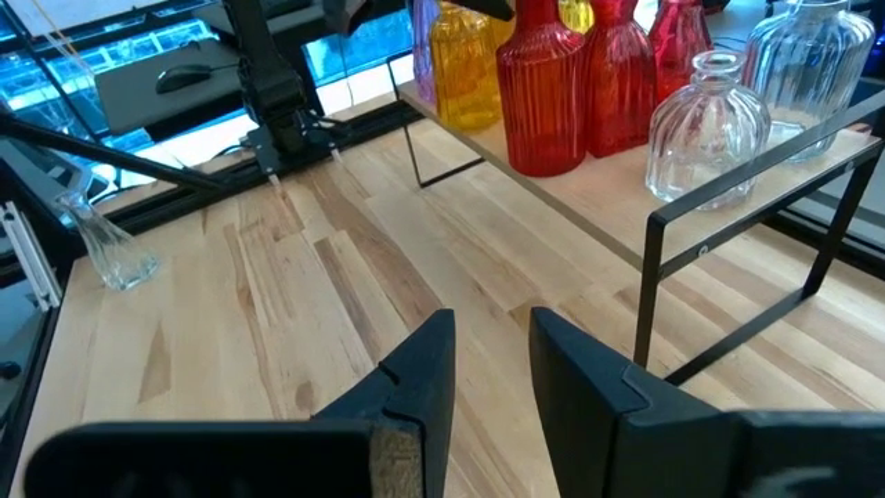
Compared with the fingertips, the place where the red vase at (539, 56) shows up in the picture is higher.
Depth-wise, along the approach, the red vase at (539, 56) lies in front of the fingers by 21.7 cm.
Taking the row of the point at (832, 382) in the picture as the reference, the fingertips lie above it.
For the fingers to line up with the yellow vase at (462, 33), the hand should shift 0.1 cm left.
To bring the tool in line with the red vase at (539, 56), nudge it right.
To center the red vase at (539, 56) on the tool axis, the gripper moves 4.6 cm right and 7.2 cm up.
